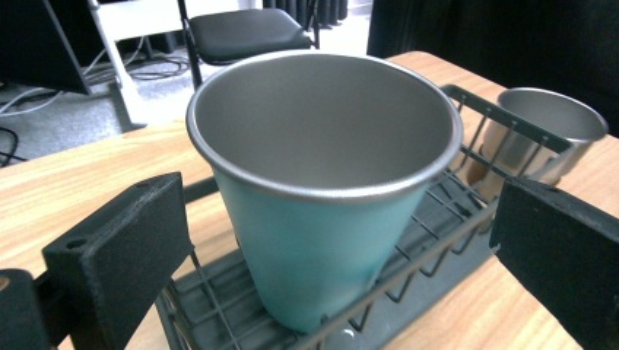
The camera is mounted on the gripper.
Depth to the spot at pixel (x=149, y=152), please. Answer in metres. No need to be exact.
about 0.33 meters
Relative to the camera, is the spot at pixel (x=362, y=21) nearer than the spot at pixel (x=574, y=263)? (Y/N)
N
If you stretched a string from the spot at pixel (x=227, y=130) straight to the spot at pixel (x=149, y=152), how long would it be? Answer in metres. No need to be exact.
about 0.25 meters
